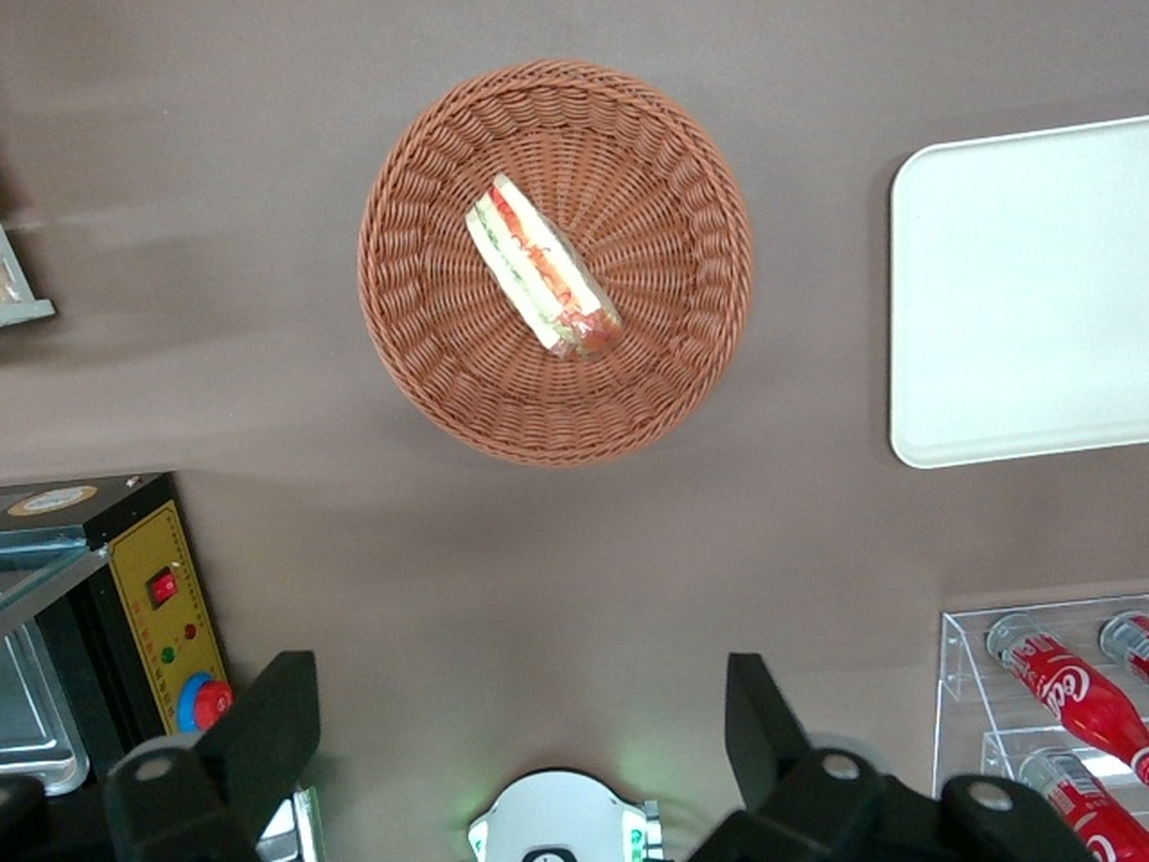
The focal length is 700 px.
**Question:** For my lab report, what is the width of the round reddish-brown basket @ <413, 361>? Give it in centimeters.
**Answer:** 29.0

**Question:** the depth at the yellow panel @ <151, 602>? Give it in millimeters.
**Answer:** 569

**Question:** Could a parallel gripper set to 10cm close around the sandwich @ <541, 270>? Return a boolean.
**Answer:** True

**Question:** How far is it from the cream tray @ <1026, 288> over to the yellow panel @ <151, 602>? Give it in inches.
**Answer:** 30.1

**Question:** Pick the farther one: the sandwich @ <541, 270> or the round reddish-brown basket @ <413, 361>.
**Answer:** round reddish-brown basket

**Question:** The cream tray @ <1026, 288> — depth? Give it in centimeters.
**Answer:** 56.9

